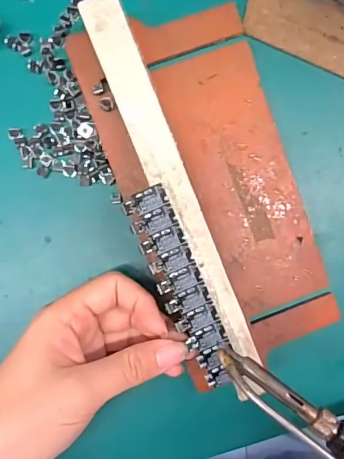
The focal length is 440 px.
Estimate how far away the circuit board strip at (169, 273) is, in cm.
22.8
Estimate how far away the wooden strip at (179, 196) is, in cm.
24.4
